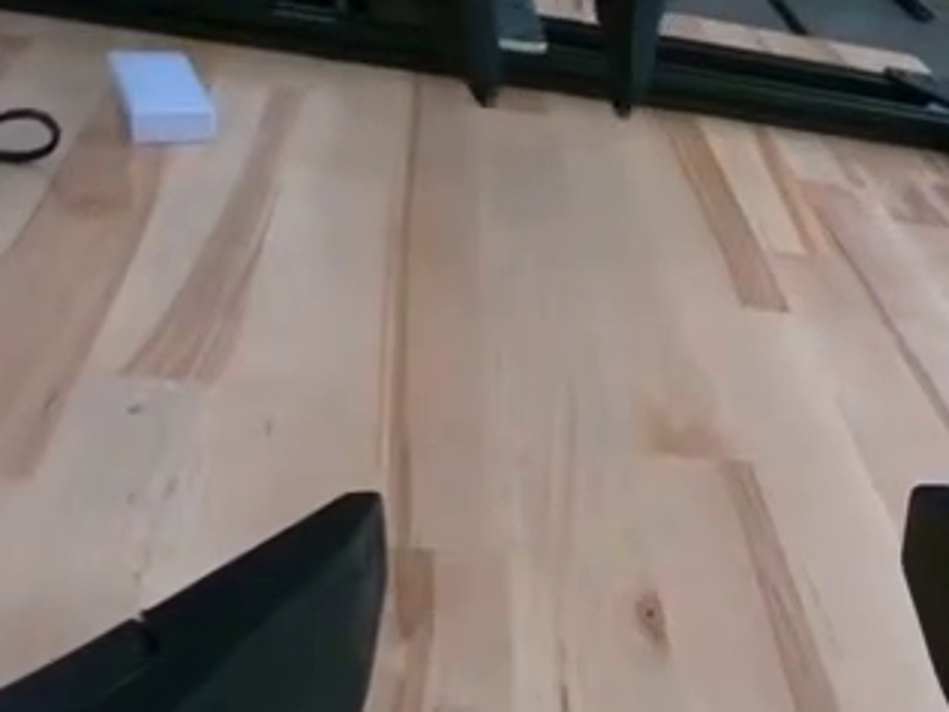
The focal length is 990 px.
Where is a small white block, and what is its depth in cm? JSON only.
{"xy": [157, 85], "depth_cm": 43.4}
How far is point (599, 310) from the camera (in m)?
0.393
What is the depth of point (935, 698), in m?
0.275
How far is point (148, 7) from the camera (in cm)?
50.7
